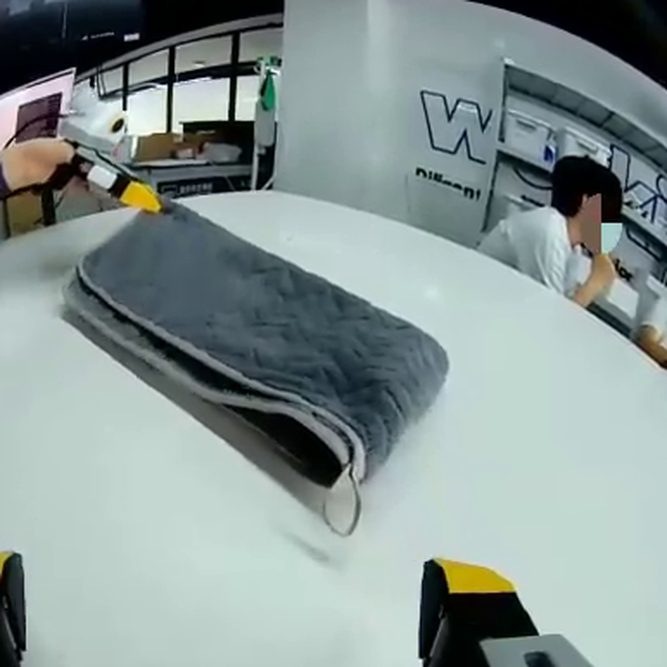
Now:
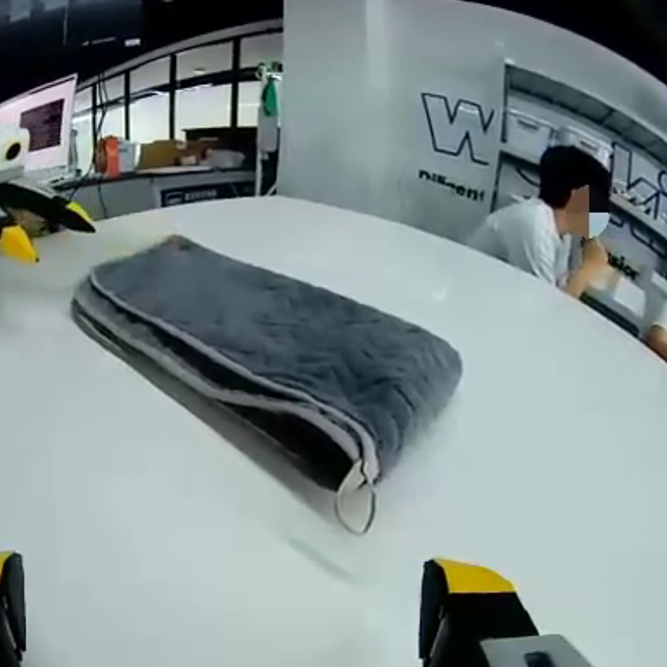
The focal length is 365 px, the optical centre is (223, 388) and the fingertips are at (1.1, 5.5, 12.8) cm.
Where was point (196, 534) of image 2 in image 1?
[189, 529]
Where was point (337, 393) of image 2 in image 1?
[328, 393]
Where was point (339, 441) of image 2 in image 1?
[330, 443]
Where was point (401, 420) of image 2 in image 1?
[390, 421]
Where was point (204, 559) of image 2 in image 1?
[197, 553]
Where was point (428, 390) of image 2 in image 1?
[416, 389]
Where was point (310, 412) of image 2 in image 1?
[301, 413]
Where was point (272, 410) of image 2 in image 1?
[263, 411]
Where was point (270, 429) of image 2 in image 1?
[263, 426]
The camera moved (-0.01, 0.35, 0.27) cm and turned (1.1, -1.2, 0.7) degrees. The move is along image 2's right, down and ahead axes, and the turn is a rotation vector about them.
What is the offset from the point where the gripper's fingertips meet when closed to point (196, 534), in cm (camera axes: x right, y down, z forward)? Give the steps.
Same point in image 1: (189, 529)
Lens distortion: small
Corrected for the turn = (189, 529) rotated by (-1.1, 1.2, -0.7) degrees = (198, 537)
Parallax in y = 537 - 534 = 3 px, too small to triangulate
Depth by eye ≈ 17.4 cm
Right of the camera ≈ -1.4 cm
Down from the camera ≈ 7.4 cm
Offset = (right, down, depth) - fingertips = (-1.4, 7.4, 17.4) - (1.1, 5.5, 12.8) = (-2.5, 1.9, 4.6) cm
Between the fingers? no
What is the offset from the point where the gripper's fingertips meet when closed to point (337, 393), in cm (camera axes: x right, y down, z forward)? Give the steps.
Same point in image 1: (328, 393)
Lens distortion: small
Corrected for the turn = (328, 393) rotated by (-1.1, 1.2, -0.7) degrees = (336, 399)
Parallax in y = 399 - 393 = 6 px, too small to triangulate
Depth by eye ≈ 21.0 cm
Right of the camera ≈ 6.8 cm
Down from the camera ≈ 0.3 cm
Offset = (right, down, depth) - fingertips = (6.8, 0.3, 21.0) - (1.1, 5.5, 12.8) = (5.7, -5.2, 8.2) cm
Between the fingers? no
